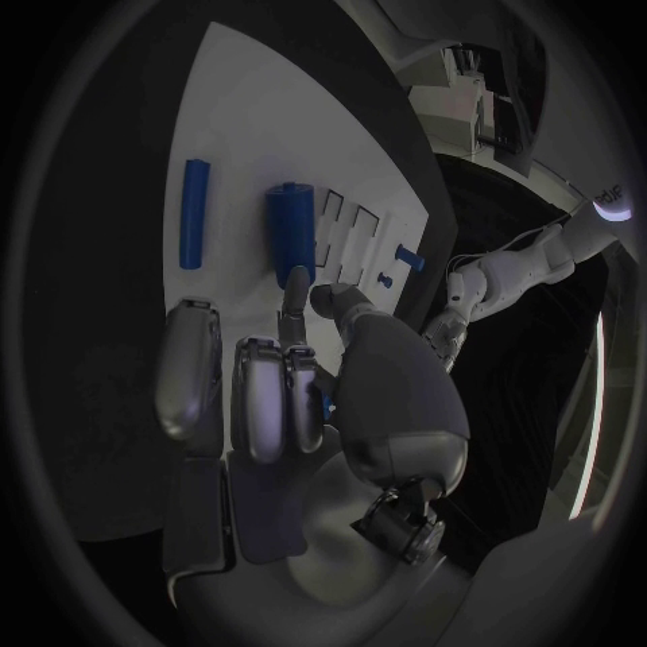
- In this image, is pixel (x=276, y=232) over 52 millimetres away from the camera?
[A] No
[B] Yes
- B
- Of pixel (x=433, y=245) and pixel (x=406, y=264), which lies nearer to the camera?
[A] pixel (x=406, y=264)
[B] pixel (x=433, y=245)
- A
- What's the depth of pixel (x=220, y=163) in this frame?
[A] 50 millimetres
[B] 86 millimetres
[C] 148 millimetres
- B
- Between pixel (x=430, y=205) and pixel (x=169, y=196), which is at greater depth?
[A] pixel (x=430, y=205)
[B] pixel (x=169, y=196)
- A
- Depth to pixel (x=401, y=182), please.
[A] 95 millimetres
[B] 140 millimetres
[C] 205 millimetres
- C
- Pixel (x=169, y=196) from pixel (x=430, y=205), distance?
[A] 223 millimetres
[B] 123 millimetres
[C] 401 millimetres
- C
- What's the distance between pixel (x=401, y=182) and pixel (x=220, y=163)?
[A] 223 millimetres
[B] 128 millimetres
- A
